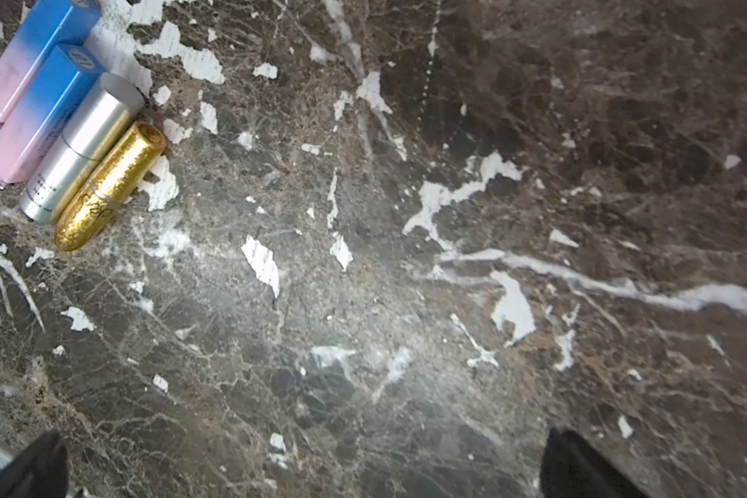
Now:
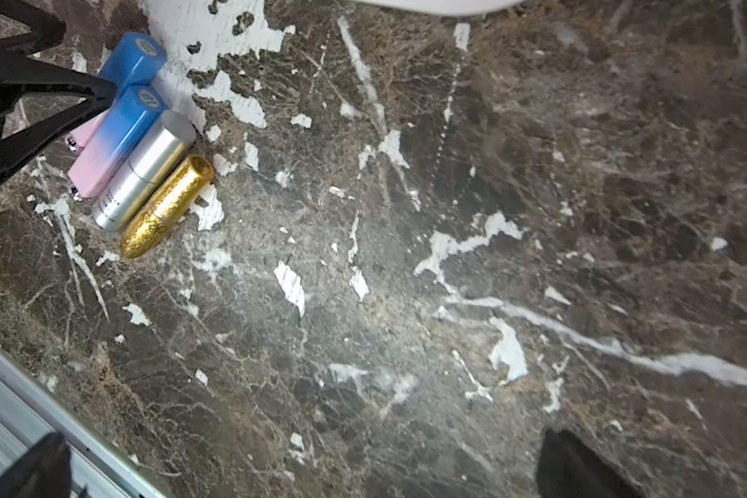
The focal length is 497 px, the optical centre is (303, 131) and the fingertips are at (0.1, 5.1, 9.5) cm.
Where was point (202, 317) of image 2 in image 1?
[159, 313]
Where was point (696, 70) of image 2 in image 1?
out of view
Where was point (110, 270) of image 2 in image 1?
[43, 270]
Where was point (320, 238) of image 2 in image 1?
[293, 204]
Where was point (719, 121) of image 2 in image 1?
[725, 28]
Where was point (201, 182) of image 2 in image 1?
[151, 152]
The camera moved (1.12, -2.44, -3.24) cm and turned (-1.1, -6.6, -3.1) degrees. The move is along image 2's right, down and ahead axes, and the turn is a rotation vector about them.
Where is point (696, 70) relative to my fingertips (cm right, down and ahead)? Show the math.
In image 1: out of view, so can't triangulate
Depth ≈ 18.6 cm
Right of the camera = (x - centre x) × depth / focal length = (696 - 303) × 18.6 / 497 = 14.7 cm
Down from the camera = (y - centre y) × depth / focal length = (70 - 131) × 18.6 / 497 = -2.3 cm
Offset = (right, down, depth) - fingertips = (14.7, -2.3, 18.6) - (0.1, 5.1, 9.5) = (14.6, -7.4, 9.1) cm
If I closed now, would that point be between the fingertips? no
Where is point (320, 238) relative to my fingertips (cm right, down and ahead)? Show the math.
In image 1: (293, 204)
Lens distortion: small, but non-square pixels can throw off triangulation
Depth ≈ 25.4 cm
Right of the camera ≈ 0.8 cm
Down from the camera ≈ 5.1 cm
Offset = (right, down, depth) - fingertips = (0.8, 5.1, 25.4) - (0.1, 5.1, 9.5) = (0.7, 0.0, 15.9) cm
If I closed now, would that point be between the fingertips? no
